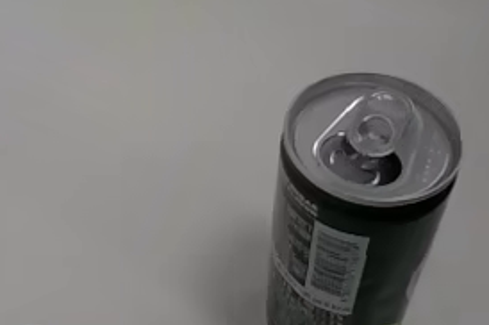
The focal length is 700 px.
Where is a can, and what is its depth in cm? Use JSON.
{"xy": [359, 222], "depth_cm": 19.1}
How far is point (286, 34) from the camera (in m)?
0.396
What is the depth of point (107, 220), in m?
0.298
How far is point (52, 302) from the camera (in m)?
0.268
